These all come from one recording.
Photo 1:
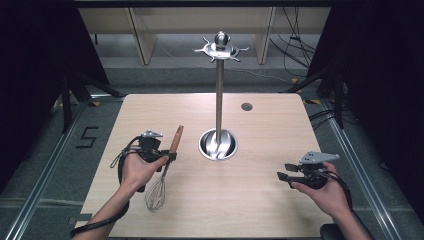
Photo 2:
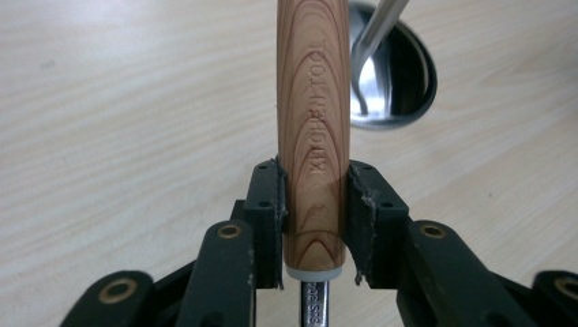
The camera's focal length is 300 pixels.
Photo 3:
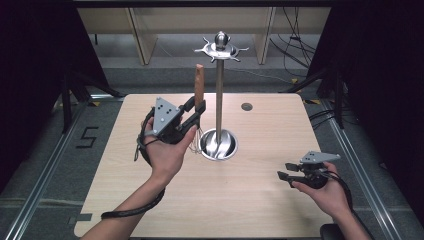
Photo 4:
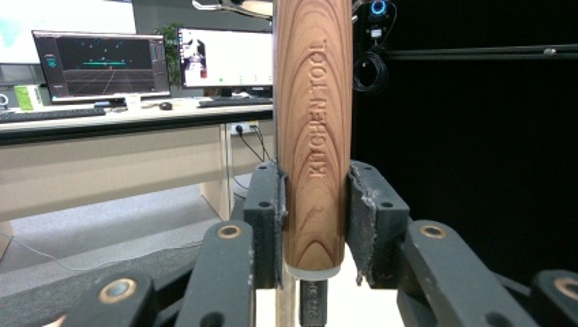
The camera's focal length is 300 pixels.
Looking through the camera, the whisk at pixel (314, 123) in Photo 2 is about 9.1 cm away.
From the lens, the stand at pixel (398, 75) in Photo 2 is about 26.9 cm away.
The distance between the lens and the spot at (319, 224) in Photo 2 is 9.4 cm.
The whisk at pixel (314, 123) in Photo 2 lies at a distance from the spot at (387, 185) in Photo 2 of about 2.9 cm.
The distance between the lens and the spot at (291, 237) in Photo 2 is 9.7 cm.
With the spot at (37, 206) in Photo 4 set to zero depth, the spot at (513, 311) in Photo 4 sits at -130.0 cm.
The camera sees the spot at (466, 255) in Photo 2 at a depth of 6.2 cm.
